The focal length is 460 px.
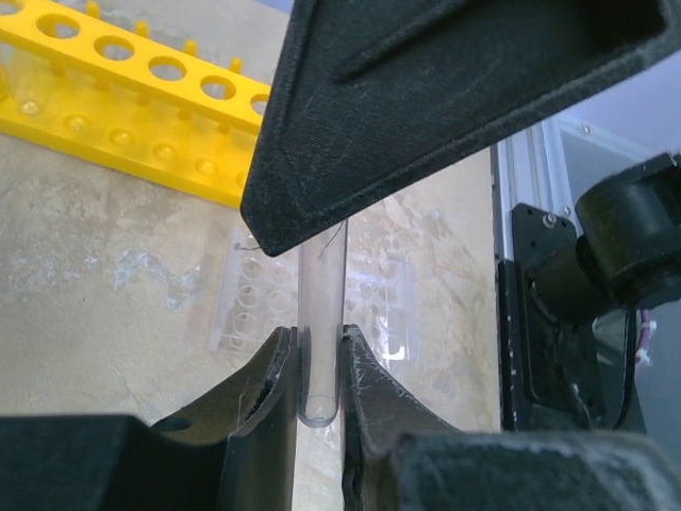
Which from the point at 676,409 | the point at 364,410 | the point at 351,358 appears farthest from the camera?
the point at 676,409

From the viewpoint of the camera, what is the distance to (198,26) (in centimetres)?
44.5

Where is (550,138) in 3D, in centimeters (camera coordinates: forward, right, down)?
(53.6, 24.8, -13.8)

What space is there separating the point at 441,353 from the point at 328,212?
28.4 centimetres

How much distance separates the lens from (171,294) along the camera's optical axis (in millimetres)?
303

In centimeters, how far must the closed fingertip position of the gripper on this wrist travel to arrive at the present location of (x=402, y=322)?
21.2

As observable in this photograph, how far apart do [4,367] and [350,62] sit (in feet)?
0.883

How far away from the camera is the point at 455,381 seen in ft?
1.118

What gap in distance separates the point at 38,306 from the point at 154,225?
0.289 feet

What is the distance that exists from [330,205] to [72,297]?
255 mm

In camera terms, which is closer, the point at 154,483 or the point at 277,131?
the point at 154,483

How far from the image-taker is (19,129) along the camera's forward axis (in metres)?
0.317

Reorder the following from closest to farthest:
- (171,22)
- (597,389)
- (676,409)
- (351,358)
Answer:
(351,358)
(597,389)
(676,409)
(171,22)

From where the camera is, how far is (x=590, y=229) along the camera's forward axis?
319 mm

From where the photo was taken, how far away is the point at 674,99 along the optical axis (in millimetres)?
534

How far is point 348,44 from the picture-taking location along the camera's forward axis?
83 mm

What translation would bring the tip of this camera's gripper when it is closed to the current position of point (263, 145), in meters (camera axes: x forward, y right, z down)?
(-0.059, -0.008, -0.048)

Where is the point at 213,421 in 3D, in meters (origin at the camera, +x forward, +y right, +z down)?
(0.074, -0.021, 0.027)

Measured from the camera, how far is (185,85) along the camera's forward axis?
27.7 cm

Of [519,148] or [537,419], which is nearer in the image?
[537,419]

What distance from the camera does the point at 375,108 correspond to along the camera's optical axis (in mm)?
85

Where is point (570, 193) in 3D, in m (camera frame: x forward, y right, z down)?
(0.506, 0.257, -0.069)

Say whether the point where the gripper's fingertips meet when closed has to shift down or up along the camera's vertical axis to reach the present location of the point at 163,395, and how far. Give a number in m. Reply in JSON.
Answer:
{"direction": "down", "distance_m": 0.057}

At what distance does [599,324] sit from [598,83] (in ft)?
1.241

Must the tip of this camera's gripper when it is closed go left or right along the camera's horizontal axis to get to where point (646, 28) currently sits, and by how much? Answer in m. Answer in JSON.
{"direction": "right", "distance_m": 0.053}

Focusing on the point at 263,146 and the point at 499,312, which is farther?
the point at 499,312

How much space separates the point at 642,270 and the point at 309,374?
0.260 meters
